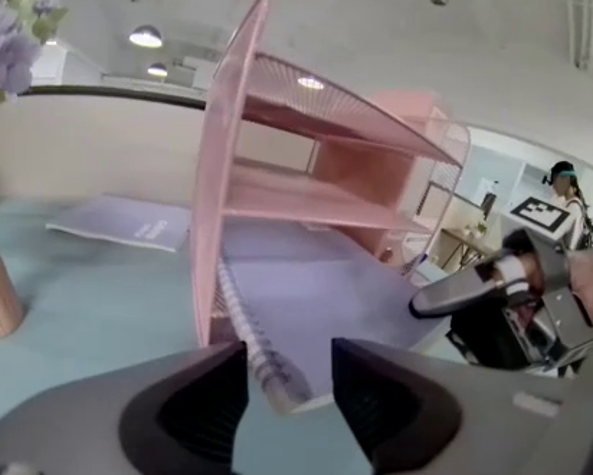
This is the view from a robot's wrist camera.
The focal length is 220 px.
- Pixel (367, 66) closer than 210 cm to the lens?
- Nope
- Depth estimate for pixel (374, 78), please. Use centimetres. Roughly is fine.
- Approximately 356 cm
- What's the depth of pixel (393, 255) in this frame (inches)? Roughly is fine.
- Approximately 13 in
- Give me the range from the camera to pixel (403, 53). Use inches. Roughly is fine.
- Approximately 118 in
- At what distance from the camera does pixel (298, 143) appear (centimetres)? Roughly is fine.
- Approximately 51 cm
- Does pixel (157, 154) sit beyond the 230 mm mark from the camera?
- Yep
